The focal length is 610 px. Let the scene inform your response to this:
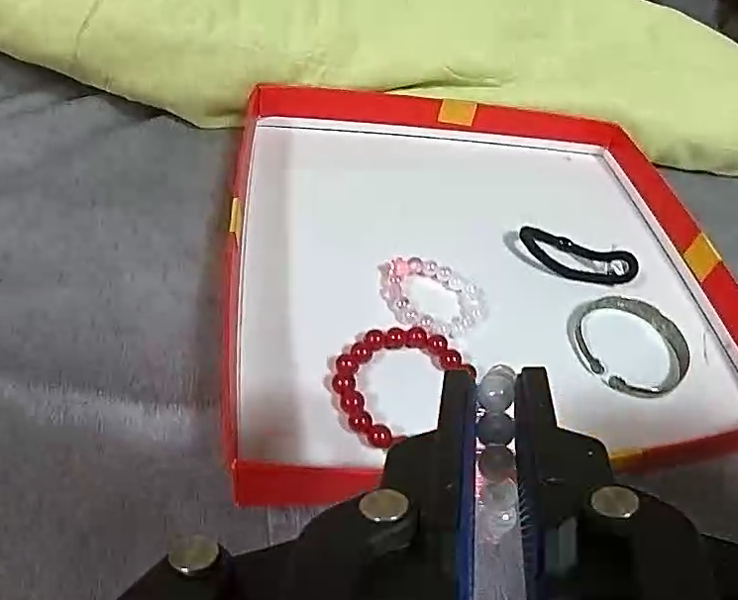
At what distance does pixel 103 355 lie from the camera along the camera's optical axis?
242 millimetres

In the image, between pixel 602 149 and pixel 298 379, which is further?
pixel 602 149

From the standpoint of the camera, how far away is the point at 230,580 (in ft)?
0.25

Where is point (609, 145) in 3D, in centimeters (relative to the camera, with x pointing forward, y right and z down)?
(41.6, 17.8, -11.5)

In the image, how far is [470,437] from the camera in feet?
0.33

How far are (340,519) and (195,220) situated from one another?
0.839 feet

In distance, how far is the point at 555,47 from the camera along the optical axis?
428 mm

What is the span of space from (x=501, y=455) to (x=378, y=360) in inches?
5.66

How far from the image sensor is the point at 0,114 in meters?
0.33

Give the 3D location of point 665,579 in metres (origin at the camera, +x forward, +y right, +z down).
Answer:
(0.061, 0.033, 0.035)

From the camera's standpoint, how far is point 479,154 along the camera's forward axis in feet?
1.29

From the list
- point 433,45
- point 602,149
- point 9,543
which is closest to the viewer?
point 9,543

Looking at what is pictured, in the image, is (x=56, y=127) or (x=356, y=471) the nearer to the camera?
(x=356, y=471)

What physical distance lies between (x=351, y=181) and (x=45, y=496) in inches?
9.38

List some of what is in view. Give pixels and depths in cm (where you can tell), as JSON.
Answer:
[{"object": "red tray", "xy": [278, 482], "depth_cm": 19.6}, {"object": "red bead bracelet", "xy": [348, 375]}, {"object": "black hair tie", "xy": [574, 256]}, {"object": "pale pink bead bracelet", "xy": [437, 294]}, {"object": "silver bangle", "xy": [628, 358]}]

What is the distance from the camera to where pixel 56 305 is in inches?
9.96

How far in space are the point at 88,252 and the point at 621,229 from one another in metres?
0.31

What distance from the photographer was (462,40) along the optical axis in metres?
0.39
